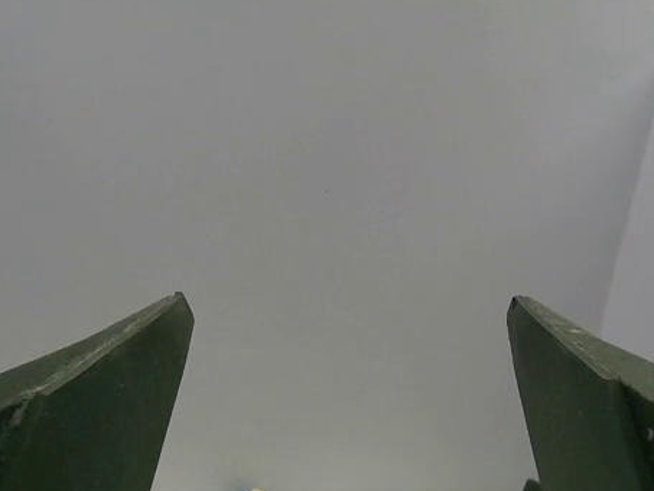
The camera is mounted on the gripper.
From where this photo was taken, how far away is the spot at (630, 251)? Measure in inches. 41.6
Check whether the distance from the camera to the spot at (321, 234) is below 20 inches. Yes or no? No
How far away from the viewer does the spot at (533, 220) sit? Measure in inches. 38.8
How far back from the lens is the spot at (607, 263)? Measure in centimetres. 106.6
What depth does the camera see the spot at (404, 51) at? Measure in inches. 33.3
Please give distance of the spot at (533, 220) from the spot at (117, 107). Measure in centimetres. 69.3
